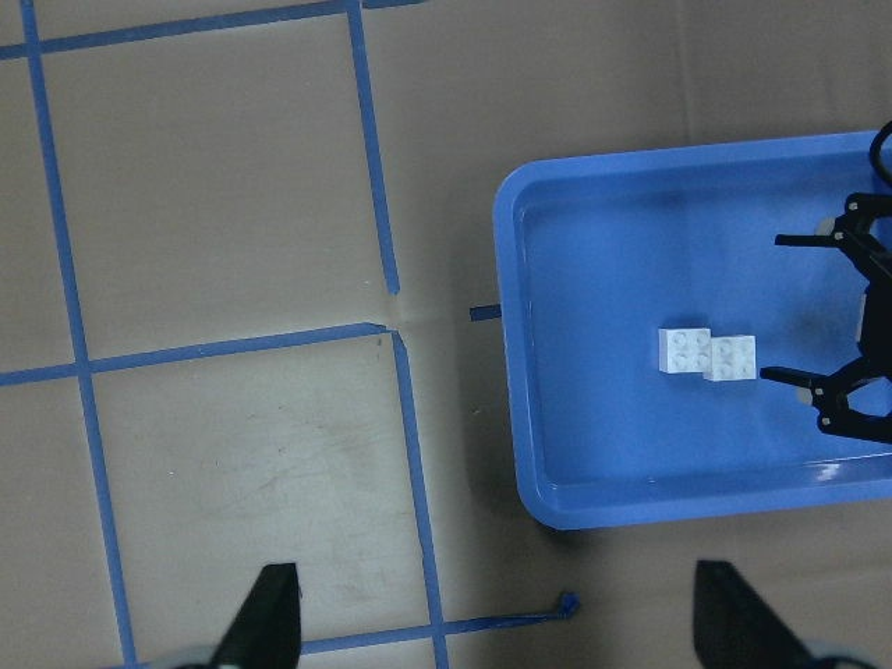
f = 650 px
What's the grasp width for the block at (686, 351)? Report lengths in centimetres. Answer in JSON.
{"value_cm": 3.6}
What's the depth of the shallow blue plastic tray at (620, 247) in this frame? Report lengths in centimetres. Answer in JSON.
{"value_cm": 48.9}
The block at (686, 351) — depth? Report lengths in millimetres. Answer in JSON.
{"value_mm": 474}
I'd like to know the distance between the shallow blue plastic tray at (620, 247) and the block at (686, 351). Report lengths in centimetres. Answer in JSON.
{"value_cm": 9.1}
